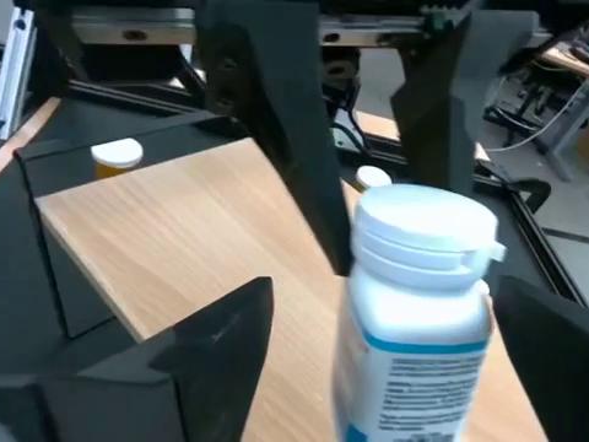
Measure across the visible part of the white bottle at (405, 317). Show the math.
True size ~ 3.9 cm
Opposite edges: (341, 307), (489, 330)
Apparent size = sqrt((489 - 341)**2 + (330 - 307)**2) = 150 px
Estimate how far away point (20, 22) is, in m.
0.453
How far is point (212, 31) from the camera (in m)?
0.103
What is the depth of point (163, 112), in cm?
56.0
